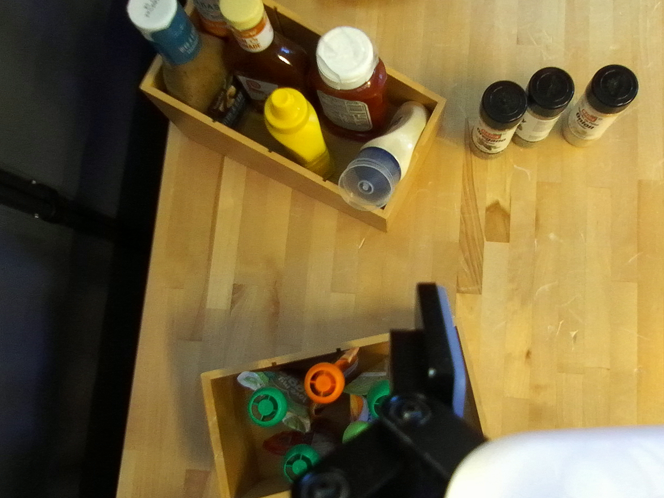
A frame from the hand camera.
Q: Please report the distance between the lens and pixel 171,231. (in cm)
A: 67.8 cm
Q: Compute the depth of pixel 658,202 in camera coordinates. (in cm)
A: 61.8 cm
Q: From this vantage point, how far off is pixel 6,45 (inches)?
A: 26.5 in
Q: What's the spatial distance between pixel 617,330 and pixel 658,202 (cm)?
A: 15.3 cm
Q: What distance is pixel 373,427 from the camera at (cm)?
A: 10.7 cm
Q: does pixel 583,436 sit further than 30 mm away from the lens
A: Yes
